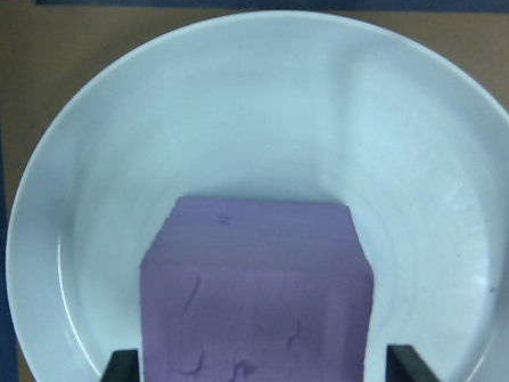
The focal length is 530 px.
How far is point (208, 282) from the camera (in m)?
0.133
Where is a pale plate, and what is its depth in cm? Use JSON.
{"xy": [310, 99], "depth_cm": 17.7}
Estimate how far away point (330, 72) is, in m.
0.172
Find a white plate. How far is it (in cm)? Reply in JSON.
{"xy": [276, 111], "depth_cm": 18.0}
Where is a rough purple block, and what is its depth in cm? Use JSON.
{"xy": [253, 328], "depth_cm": 13.5}
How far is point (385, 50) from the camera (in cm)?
16.4
